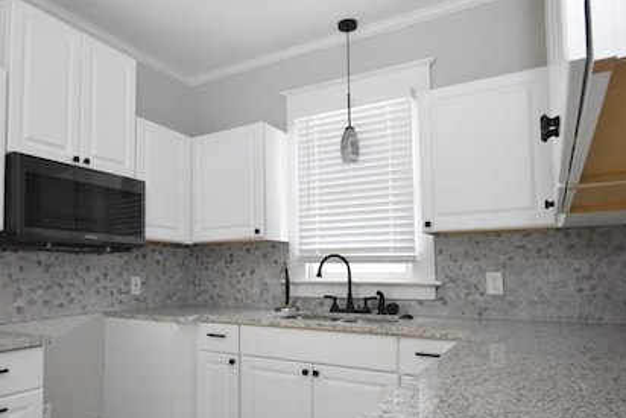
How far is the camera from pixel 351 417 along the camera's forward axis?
7.01ft

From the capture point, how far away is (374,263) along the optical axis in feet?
9.34

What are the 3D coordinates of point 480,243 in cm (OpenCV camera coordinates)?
(91, 20, 256)

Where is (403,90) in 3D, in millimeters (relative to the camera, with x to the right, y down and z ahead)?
(533, -702, 2871)

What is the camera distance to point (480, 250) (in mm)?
2552

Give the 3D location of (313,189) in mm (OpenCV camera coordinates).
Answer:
(-4, -124, 3094)

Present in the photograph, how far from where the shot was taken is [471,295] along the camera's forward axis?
8.31 feet

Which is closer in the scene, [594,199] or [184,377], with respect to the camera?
[594,199]

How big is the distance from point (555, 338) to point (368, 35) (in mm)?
2102

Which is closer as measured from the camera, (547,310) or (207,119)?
(547,310)

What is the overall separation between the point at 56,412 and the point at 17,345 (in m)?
0.98

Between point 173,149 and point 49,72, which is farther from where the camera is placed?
point 173,149

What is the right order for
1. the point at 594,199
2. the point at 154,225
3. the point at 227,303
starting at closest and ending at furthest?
the point at 594,199, the point at 154,225, the point at 227,303

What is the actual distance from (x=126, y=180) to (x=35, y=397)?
1232 mm

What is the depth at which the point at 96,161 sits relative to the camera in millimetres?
2372

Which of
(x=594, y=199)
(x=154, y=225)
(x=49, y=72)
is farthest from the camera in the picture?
(x=154, y=225)

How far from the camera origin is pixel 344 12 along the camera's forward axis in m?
2.83

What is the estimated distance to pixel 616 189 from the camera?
1.17 m

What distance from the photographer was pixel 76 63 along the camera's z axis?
2319mm

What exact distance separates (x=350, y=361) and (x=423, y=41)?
6.31 ft

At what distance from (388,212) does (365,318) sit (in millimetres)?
695

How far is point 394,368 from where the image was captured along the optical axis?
2.07 m

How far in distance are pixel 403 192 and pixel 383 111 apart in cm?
52
